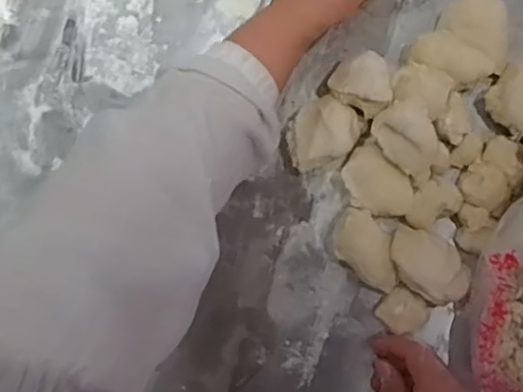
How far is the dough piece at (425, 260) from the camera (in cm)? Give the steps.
Edge pixels: (391, 240), (467, 291)
True span ≈ 7.3 cm
Apparent span = √((467 − 391)² + (291 − 240)²) = 92 px
Focal length ≈ 620 px
Depth = focal length × true span / apparent span = 620 × 7.3 / 92 = 49.2 cm
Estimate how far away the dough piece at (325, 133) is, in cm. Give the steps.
Edge pixels: (288, 151), (364, 122)
True span ≈ 6.9 cm
Apparent span = √((364 − 288)² + (151 − 122)²) = 81 px
Depth = focal length × true span / apparent span = 620 × 6.9 / 81 = 52.8 cm
